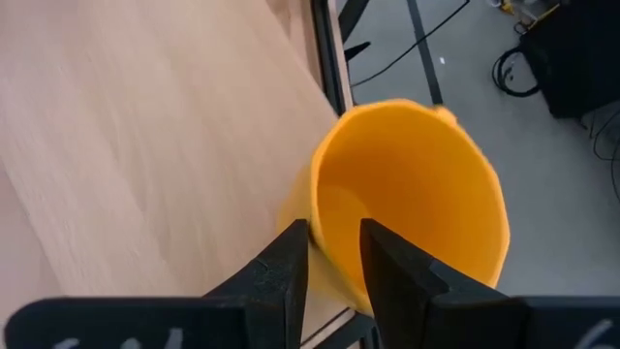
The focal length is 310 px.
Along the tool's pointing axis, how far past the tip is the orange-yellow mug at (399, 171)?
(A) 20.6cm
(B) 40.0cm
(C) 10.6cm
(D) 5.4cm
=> (D)
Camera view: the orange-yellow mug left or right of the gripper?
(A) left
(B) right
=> (B)
